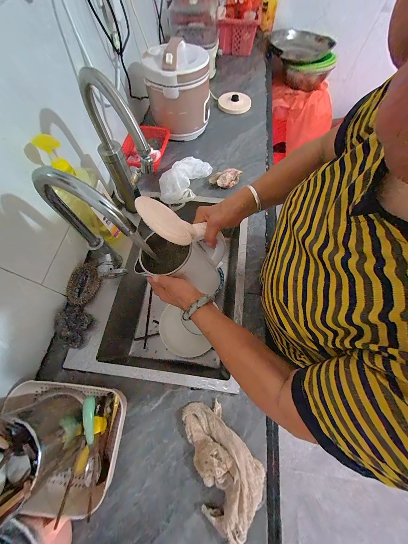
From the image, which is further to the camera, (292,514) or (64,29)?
(292,514)

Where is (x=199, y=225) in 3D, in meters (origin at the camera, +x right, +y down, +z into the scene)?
(-0.010, -0.097, 0.398)

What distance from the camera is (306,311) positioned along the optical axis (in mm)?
224

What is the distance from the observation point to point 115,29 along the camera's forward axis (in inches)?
22.76

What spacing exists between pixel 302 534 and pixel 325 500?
0.18 meters

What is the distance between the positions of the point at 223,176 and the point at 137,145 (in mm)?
348

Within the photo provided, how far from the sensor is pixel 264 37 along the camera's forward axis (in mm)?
1009

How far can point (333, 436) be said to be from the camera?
7.01 inches

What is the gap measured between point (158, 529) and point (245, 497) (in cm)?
17.6

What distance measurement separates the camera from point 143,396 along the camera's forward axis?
0.44 metres

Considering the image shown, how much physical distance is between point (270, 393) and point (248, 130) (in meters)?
0.97

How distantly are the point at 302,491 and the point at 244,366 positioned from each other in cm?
126.9

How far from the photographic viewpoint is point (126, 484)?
1.238ft

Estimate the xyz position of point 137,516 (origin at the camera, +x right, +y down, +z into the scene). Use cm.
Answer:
(-12.5, 46.2, 36.2)

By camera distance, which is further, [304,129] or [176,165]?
[304,129]

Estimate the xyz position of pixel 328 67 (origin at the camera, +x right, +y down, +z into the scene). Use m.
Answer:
(0.661, -1.090, 1.016)

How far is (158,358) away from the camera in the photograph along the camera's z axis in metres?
0.65

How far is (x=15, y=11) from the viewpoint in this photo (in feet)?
1.09

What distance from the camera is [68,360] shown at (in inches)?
18.31

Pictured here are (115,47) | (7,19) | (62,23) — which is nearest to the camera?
(7,19)

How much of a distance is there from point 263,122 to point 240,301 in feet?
2.67

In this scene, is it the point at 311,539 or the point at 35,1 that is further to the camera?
the point at 311,539

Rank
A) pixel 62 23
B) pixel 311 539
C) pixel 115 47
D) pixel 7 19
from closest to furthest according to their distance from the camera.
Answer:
pixel 7 19
pixel 62 23
pixel 115 47
pixel 311 539
